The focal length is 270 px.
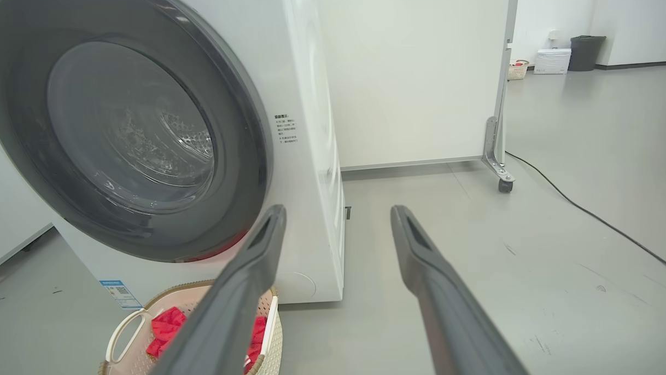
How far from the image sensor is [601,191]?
0.882 m

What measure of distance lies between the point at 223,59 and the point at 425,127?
0.815m

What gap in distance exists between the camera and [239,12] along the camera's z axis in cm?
34.4

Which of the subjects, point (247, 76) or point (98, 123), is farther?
point (98, 123)

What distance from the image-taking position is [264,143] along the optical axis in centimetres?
38.8

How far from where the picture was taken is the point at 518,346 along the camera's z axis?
0.484 m

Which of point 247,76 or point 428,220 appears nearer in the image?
point 247,76

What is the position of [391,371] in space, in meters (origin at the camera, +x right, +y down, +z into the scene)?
(0.109, 0.343, 0.474)

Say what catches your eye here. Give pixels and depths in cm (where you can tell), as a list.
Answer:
- basket (133, 367): 42.8 cm
- black cable (594, 215)

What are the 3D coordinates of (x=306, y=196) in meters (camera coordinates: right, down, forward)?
(-0.046, 0.015, 0.467)

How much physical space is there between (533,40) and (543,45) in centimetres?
10.4

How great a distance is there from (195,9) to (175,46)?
0.056m

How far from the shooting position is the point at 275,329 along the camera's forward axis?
0.446 m

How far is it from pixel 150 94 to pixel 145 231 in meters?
0.239

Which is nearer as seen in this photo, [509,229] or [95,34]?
[95,34]

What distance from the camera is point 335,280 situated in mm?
568

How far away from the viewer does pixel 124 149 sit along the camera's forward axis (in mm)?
489

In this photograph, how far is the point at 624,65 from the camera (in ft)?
7.336
